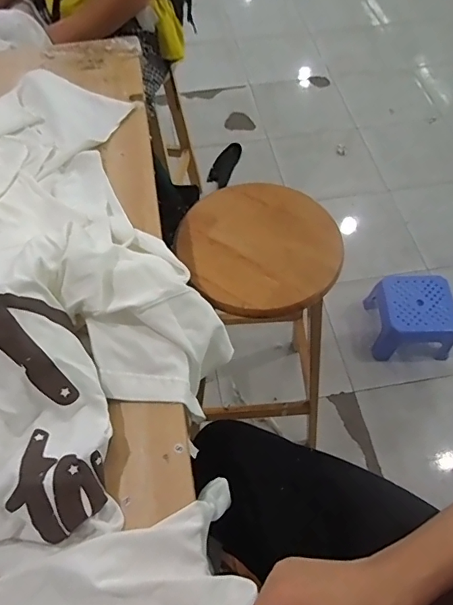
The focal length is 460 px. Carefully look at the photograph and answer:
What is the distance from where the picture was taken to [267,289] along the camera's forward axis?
28.67 inches

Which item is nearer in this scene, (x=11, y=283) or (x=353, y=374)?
(x=11, y=283)

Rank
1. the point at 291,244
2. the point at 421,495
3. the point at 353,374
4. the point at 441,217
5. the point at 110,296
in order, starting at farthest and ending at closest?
the point at 441,217, the point at 353,374, the point at 421,495, the point at 291,244, the point at 110,296

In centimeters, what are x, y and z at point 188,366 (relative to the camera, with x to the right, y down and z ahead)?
(-4.7, 7.9, 55.7)

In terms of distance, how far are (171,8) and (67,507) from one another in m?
1.118

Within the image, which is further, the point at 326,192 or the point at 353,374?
the point at 326,192

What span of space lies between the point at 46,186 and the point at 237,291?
0.328 meters

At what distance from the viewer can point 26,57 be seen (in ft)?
3.051

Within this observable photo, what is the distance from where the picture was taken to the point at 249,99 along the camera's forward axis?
217.7 cm

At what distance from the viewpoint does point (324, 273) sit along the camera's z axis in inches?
29.66

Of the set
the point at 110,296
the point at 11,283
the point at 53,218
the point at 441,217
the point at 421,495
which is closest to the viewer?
the point at 11,283

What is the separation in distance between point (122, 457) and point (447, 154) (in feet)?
6.158

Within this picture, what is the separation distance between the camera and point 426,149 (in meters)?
1.913

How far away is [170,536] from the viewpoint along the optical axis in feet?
1.414

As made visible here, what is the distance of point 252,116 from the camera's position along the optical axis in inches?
85.26

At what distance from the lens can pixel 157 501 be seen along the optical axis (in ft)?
1.532

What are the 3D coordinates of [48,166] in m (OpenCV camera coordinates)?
(-0.275, -0.209, 0.722)

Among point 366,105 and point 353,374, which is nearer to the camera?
point 353,374

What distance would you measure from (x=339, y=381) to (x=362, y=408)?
0.365 feet

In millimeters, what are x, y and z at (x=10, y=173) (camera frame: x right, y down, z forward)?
(-331, -196, 716)

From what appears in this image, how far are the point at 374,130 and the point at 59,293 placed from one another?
6.258ft

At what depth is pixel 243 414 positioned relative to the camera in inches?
42.47

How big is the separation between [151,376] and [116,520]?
161 mm
